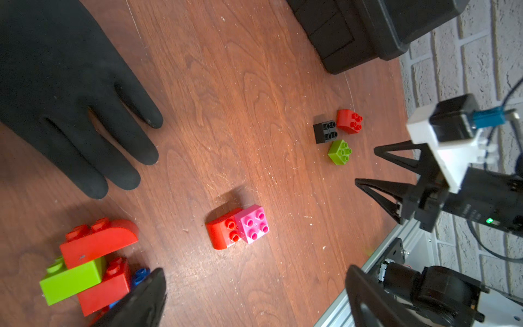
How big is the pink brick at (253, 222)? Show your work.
Actual span ≈ 3.6 cm
Edges: (238, 231), (266, 216)
Apparent span = √((266 - 238)² + (231 - 216)²) = 32 px
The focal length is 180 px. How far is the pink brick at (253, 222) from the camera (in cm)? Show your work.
Depth = focal length · actual span / apparent span = 180 · 3.6 / 32 = 20.2 cm
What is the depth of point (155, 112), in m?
0.182
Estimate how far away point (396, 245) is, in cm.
45.6
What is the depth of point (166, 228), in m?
0.204
